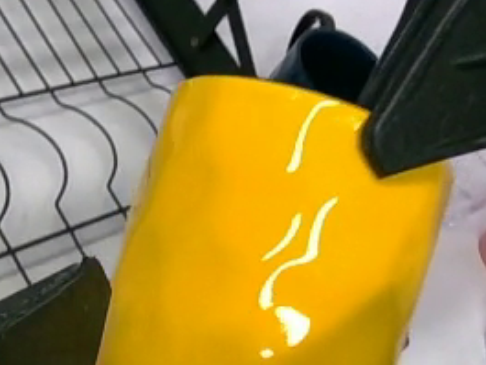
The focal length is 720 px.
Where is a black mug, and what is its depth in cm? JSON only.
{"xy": [329, 63], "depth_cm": 56.0}
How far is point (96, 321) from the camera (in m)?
0.144
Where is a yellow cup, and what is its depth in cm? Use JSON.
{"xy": [276, 261], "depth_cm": 17.3}
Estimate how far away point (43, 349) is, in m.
0.119
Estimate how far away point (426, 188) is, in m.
0.192
